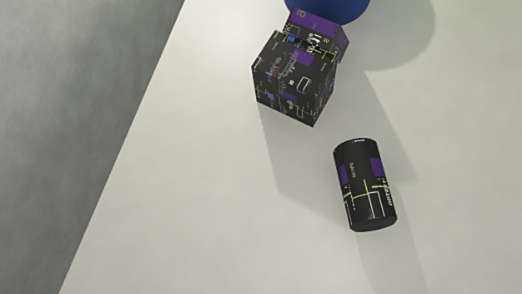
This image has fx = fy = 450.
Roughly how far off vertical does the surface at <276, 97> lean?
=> approx. 0 deg
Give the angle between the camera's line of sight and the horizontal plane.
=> approx. 67 deg
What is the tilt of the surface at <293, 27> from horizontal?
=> approx. 28 deg
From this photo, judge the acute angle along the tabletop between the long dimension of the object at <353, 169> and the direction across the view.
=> approx. 82 deg
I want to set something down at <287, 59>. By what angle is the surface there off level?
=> approx. 0 deg
